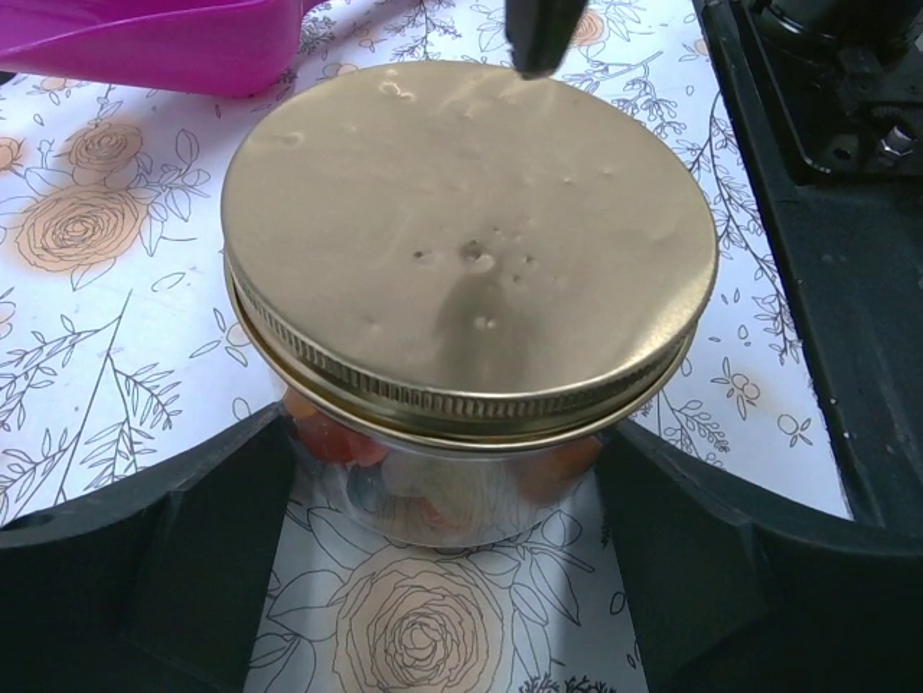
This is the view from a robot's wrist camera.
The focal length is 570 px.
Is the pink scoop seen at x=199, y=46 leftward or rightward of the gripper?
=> left
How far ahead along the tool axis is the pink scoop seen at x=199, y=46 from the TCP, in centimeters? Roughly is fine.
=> 11 cm
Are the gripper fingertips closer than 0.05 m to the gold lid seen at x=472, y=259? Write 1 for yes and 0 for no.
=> 0
